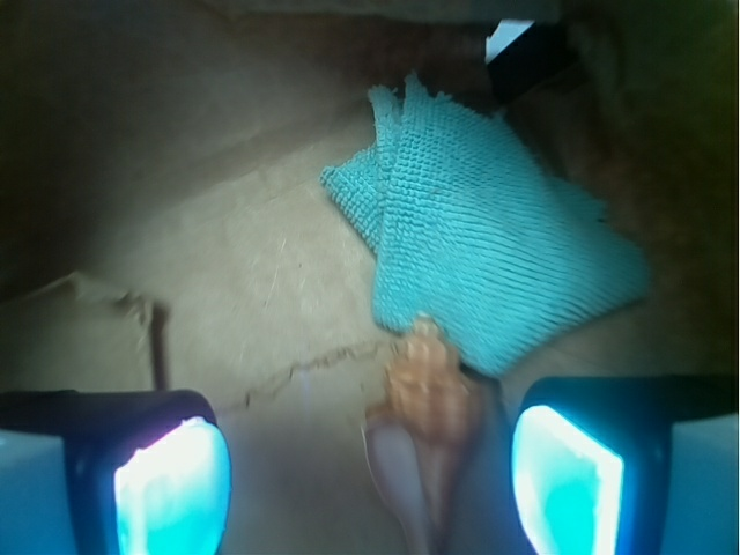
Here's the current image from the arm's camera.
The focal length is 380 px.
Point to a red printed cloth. not in view
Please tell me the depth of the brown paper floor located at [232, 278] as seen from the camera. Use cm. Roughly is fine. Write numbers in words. thirteen centimetres
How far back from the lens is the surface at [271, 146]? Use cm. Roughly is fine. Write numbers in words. thirteen centimetres
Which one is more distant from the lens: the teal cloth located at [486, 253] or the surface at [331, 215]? the surface at [331, 215]
